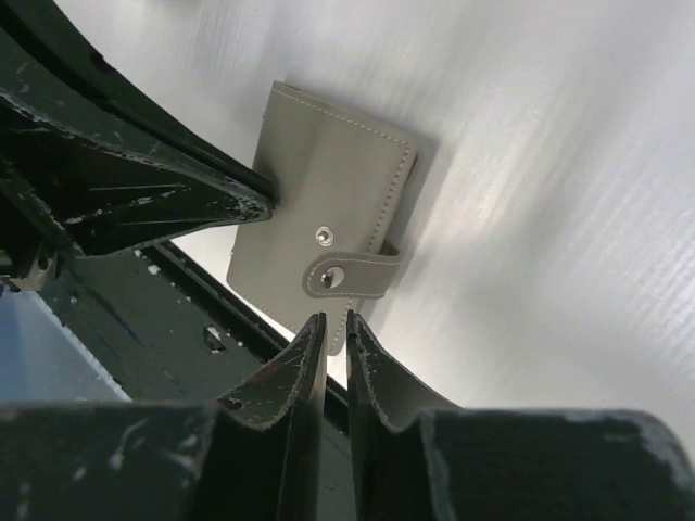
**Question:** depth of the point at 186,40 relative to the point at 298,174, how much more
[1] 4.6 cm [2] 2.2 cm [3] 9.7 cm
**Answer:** [1]

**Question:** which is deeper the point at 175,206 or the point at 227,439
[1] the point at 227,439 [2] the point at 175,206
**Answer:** [2]

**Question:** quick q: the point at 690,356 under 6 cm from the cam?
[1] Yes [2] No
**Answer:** [2]

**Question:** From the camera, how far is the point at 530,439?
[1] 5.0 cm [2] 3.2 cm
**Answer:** [2]

